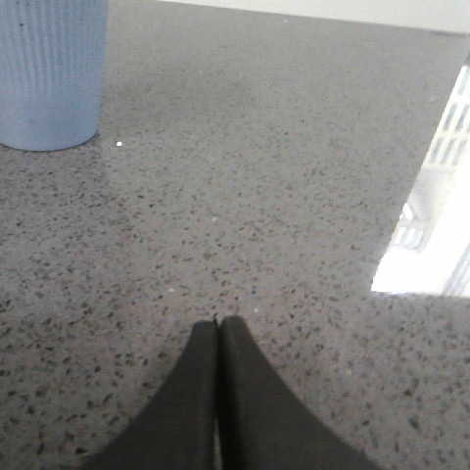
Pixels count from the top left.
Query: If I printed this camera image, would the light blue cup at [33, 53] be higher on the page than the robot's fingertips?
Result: yes
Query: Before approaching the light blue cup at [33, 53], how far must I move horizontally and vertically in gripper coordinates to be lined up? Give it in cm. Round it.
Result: 8 centimetres left, then 7 centimetres up
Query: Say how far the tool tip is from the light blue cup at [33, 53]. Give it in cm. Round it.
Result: approx. 17 centimetres
